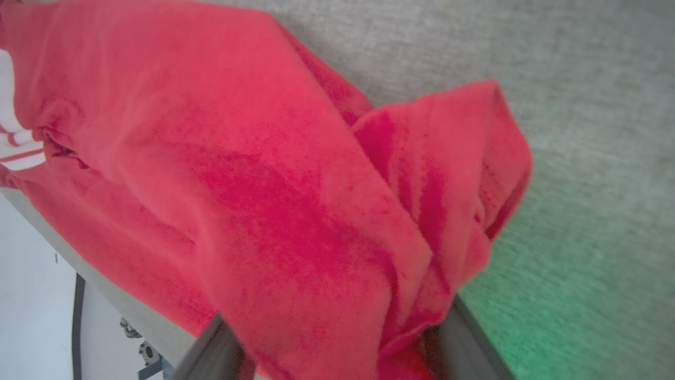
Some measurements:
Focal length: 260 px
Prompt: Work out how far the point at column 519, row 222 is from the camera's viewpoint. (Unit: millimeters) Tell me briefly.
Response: The depth of the point at column 519, row 222 is 75 millimeters.

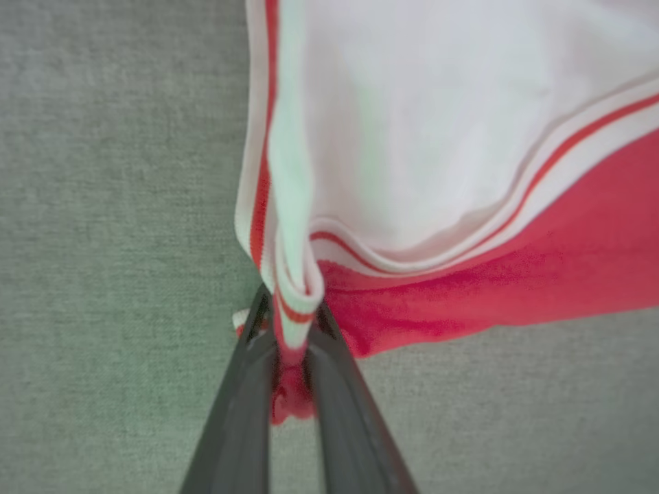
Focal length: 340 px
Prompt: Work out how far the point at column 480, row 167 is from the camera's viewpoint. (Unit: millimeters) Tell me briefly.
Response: The depth of the point at column 480, row 167 is 92 millimeters.

